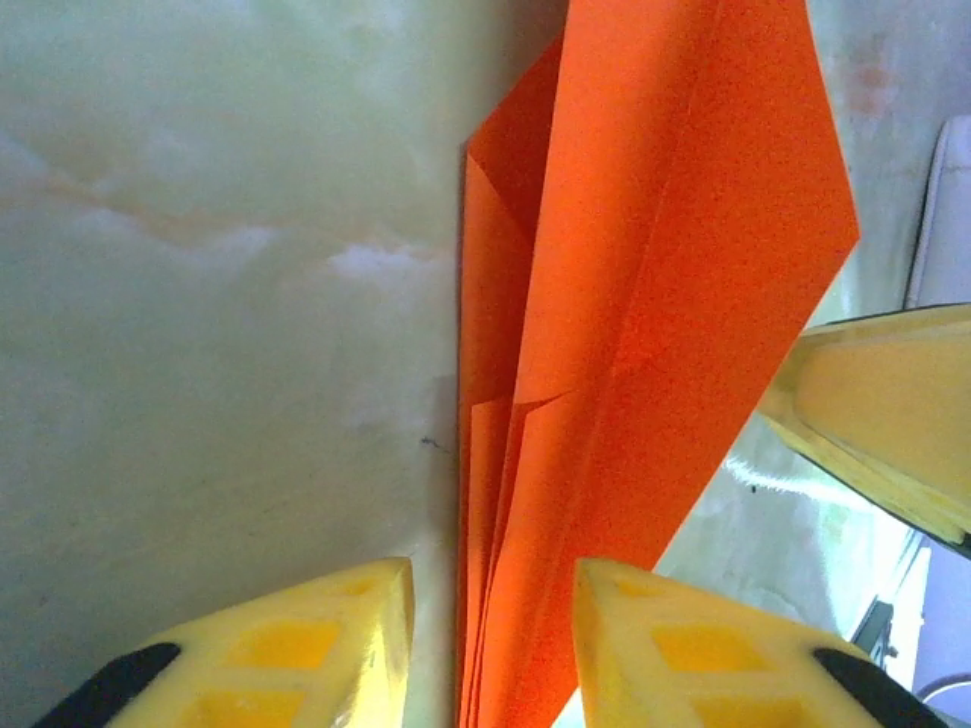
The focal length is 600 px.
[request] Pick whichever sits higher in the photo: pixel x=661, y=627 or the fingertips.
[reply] In the photo, the fingertips appear higher than pixel x=661, y=627.
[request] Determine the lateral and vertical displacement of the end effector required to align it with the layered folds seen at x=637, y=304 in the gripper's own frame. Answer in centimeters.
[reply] You'd move 2.8 cm to the right and 2.6 cm up.
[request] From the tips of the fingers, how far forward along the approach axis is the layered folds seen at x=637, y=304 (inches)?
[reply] Roughly 1.5 in.
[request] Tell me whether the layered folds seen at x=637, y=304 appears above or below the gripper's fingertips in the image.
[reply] In the image, the layered folds seen at x=637, y=304 is above the gripper's fingertips.
